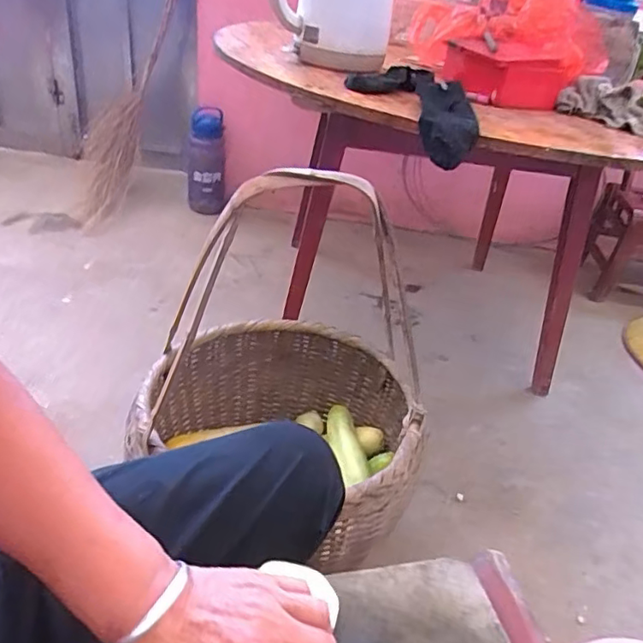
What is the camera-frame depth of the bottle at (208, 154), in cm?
177.3
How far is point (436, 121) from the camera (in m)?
0.818
